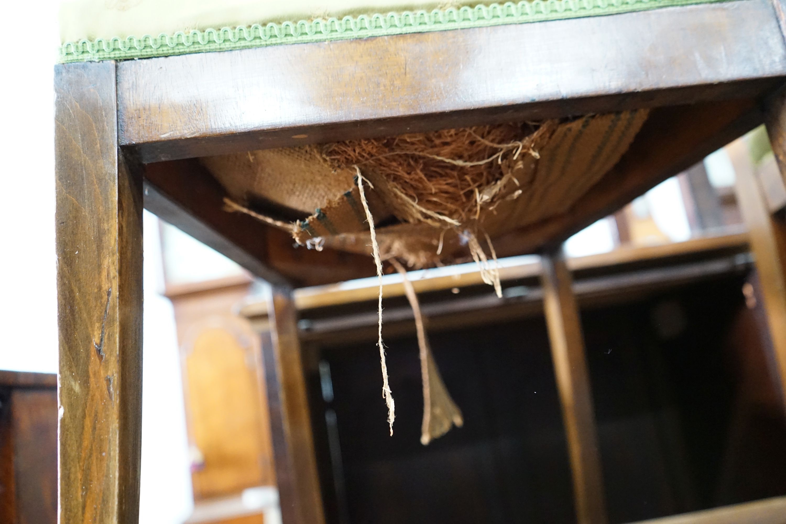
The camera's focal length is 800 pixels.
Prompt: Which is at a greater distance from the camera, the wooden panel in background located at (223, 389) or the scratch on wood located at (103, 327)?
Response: The wooden panel in background, it's more distant.

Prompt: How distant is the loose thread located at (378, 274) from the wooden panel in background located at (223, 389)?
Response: The distance is about 1198 mm.

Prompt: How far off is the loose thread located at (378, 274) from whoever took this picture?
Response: 522 mm or so.

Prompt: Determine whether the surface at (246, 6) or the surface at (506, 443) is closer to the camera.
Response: Should be the surface at (246, 6).

